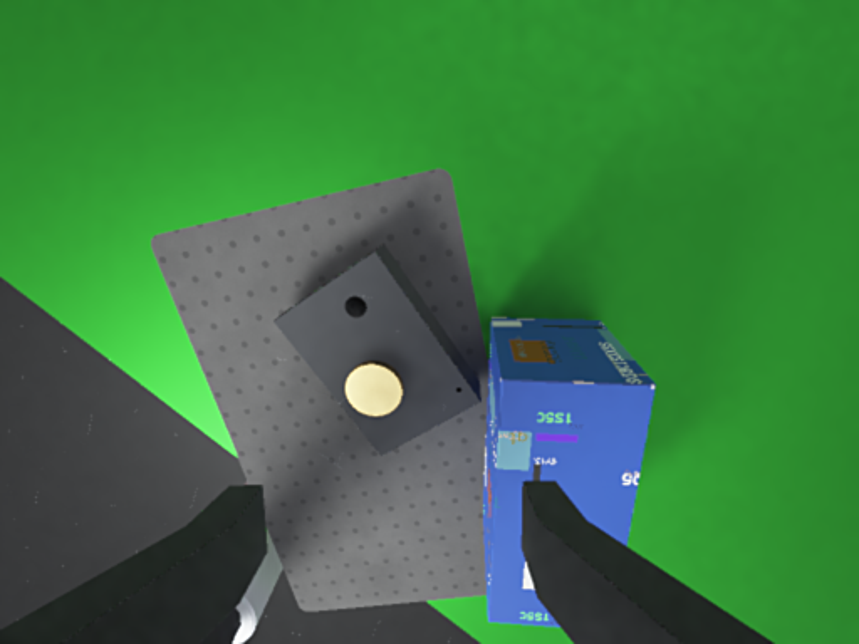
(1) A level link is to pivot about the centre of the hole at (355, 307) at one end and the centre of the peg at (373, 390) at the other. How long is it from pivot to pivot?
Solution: 6 cm
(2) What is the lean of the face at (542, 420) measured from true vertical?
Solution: 90 deg
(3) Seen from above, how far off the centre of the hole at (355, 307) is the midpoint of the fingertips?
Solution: 6 cm
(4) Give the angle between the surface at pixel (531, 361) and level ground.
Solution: 90 deg
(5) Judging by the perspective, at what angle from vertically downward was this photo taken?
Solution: 19 deg
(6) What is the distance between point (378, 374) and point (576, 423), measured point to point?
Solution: 14 cm
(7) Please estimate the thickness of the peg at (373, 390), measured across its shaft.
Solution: 4 cm
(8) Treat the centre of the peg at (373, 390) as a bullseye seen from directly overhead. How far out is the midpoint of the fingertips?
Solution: 8 cm
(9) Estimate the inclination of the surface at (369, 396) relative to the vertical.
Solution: 90 deg
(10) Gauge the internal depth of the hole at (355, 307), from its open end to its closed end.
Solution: 3 cm
